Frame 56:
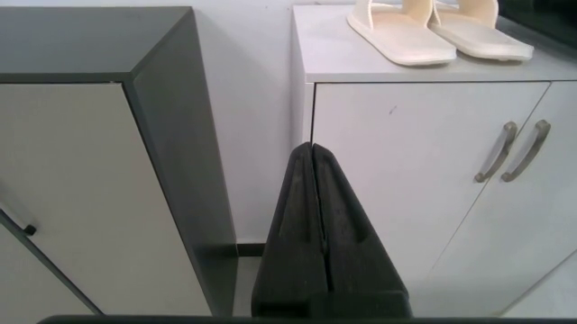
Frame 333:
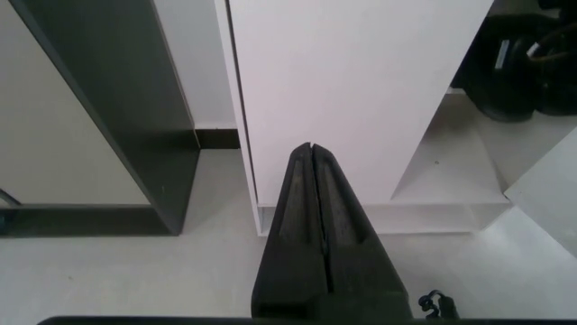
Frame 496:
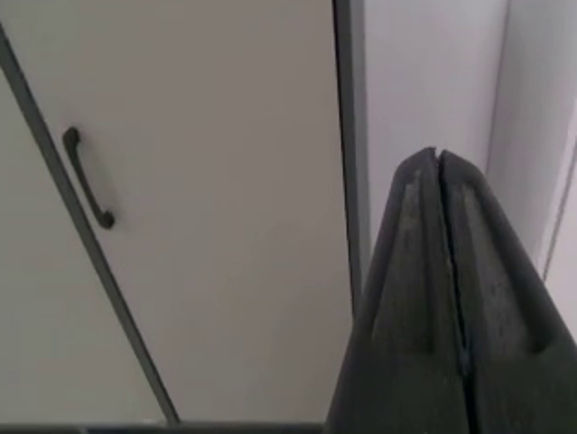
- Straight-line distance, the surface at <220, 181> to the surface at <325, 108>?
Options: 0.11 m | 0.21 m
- 0.11 m
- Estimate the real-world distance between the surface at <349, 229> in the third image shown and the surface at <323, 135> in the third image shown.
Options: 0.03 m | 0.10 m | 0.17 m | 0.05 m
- 0.10 m
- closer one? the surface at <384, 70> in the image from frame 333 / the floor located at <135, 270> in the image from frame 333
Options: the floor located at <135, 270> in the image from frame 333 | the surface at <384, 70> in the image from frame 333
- the surface at <384, 70> in the image from frame 333
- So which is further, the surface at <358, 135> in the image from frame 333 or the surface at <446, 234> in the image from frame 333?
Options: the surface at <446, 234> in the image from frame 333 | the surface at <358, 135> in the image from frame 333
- the surface at <446, 234> in the image from frame 333
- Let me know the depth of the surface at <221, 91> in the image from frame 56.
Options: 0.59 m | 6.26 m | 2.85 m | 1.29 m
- 0.59 m
